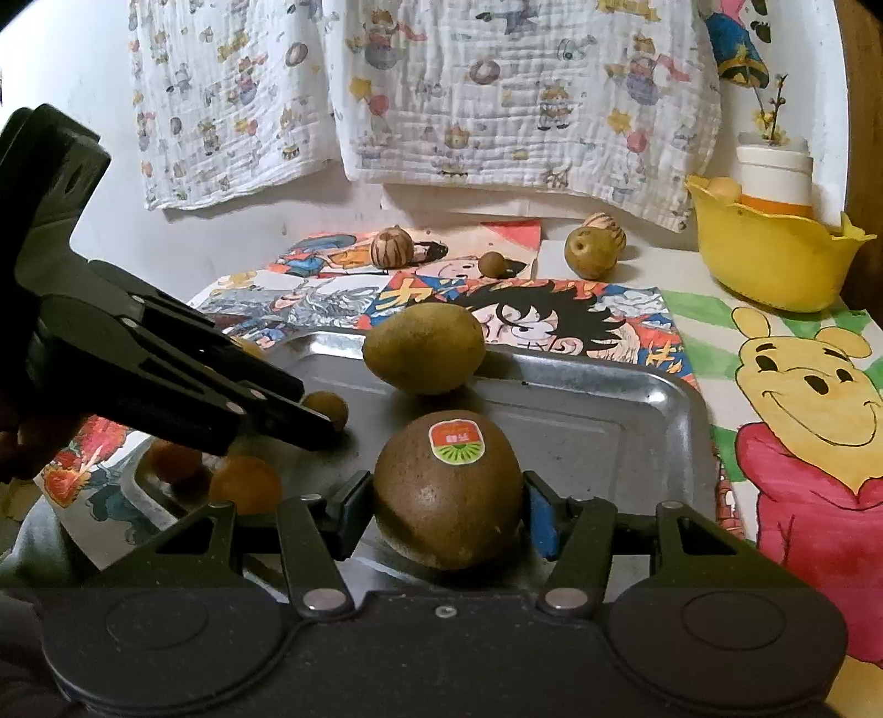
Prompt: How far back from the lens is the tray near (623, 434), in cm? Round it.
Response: 20 cm

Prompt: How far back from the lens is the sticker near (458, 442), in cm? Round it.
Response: 12 cm

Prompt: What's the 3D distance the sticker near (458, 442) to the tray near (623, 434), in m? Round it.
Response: 0.12 m

